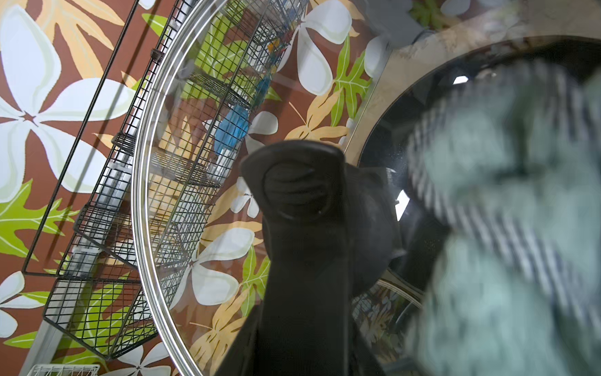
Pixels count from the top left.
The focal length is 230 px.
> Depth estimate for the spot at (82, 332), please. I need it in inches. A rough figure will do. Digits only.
16
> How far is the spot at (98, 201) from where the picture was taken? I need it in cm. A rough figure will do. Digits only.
34
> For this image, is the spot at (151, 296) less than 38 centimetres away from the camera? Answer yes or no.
Yes
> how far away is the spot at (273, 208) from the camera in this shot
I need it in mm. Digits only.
81
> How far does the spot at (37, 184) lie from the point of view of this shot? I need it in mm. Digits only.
322
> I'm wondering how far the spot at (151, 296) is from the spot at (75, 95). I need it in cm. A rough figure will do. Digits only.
32
